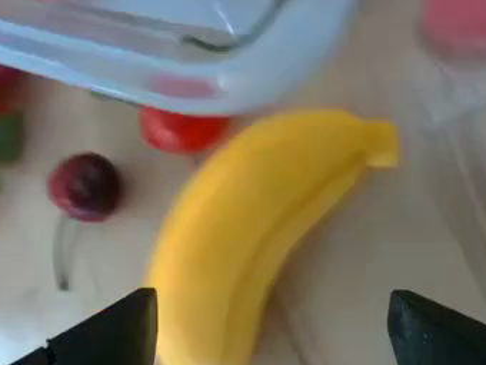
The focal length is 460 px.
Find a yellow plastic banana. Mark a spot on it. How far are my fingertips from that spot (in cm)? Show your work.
Where the fingertips would meet: pixel (275, 308), depth ≈ 11.0 cm
Yellow plastic banana: pixel (250, 238), depth ≈ 11.5 cm
Ahead = object depth - fingertip depth = 11.5 - 11.0 = 0.5 cm
Right of the fingertips ≈ -0.6 cm
Down from the fingertips ≈ -1.6 cm
Total distance = √(ahead² + right² + down²) = √(0.5² + (-0.6)² + (-1.6)²) = 1.8 cm
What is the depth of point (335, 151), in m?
0.113
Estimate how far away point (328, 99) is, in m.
0.135
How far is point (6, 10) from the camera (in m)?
0.173
